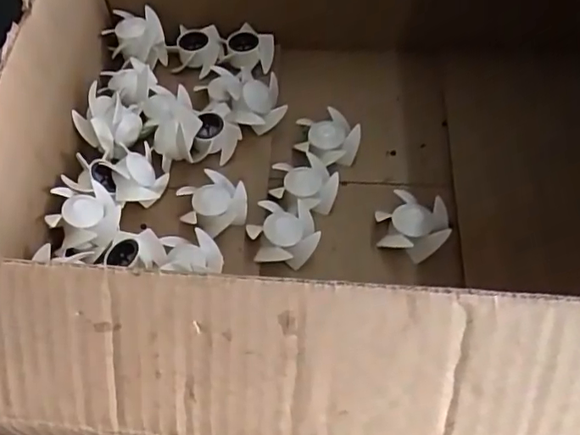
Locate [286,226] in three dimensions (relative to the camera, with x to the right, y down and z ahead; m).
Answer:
(-0.003, 0.006, 0.337)

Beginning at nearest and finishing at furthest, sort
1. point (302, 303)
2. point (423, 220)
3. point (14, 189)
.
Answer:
point (302, 303) < point (14, 189) < point (423, 220)

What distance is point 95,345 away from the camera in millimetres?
216

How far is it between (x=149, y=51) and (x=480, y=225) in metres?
0.28

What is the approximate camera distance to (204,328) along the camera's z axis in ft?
0.70

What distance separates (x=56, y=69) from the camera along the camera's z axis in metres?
0.35

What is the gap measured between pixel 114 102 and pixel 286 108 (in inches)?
4.72

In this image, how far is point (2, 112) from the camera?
0.912ft

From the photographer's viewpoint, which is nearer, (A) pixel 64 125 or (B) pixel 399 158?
(A) pixel 64 125

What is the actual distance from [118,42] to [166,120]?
0.09m

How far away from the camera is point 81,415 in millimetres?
226

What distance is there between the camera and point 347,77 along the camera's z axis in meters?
0.43

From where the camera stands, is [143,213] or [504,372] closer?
[504,372]

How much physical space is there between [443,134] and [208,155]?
0.556ft

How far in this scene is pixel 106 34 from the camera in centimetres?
41.8

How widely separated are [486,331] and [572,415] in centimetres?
4.8

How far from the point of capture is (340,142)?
0.38m

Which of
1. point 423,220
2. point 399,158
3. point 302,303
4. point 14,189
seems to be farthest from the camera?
point 399,158

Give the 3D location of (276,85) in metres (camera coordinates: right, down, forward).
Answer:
(-0.011, -0.093, 0.403)

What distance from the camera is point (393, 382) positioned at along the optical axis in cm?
21.7

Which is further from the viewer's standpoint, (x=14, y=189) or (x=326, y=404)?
(x=14, y=189)

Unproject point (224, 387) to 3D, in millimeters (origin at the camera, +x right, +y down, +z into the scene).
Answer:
(-27, 70, 218)

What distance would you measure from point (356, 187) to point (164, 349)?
0.687ft
